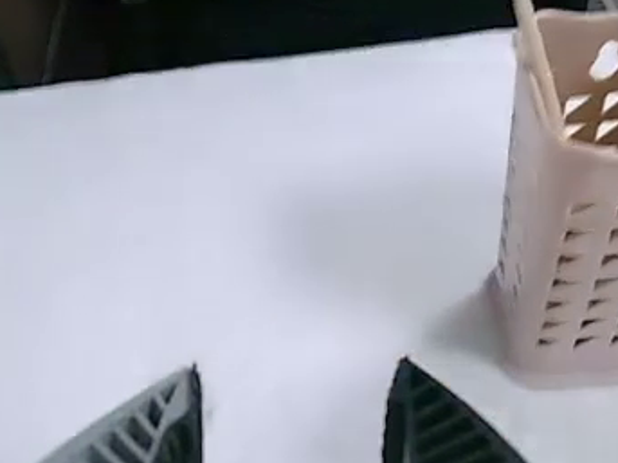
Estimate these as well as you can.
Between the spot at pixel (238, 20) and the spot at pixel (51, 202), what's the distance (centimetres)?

about 44.3cm

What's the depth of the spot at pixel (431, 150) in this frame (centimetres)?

about 48.6cm

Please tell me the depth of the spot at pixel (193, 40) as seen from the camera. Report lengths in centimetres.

about 88.8cm

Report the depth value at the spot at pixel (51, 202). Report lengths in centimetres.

about 49.0cm

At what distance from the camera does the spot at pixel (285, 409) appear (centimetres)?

about 38.6cm

